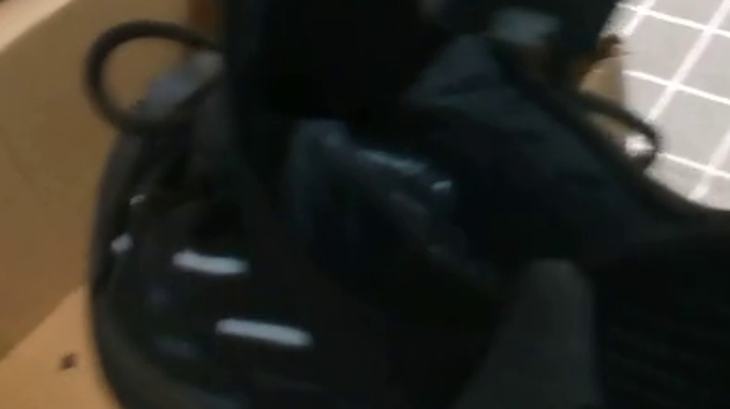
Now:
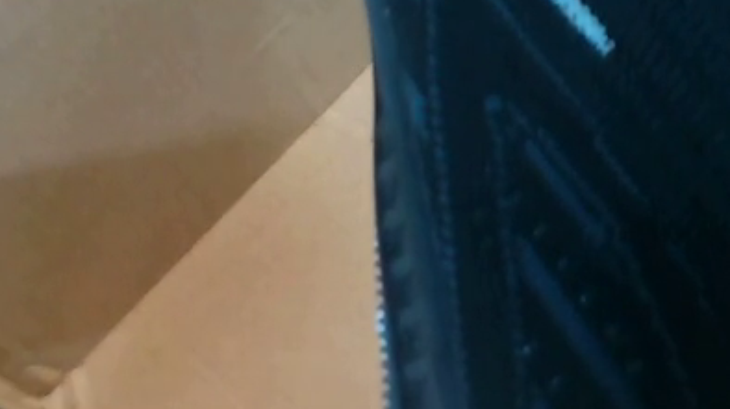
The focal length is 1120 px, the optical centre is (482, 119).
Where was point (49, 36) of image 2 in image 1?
out of view
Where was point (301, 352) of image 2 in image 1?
out of view
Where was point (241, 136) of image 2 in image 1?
out of view
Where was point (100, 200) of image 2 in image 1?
out of view
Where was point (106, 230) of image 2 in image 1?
out of view
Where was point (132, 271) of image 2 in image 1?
out of view
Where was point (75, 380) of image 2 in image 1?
out of view
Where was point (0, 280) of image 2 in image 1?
out of view
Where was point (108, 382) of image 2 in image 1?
out of view
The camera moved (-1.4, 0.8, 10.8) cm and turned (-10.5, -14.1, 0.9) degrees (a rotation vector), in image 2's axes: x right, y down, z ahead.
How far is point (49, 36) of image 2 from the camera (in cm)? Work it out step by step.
In image 1: out of view, so can't triangulate
Depth: about 32.4 cm
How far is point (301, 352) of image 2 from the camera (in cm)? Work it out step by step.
In image 1: out of view, so can't triangulate
Depth: about 34.2 cm
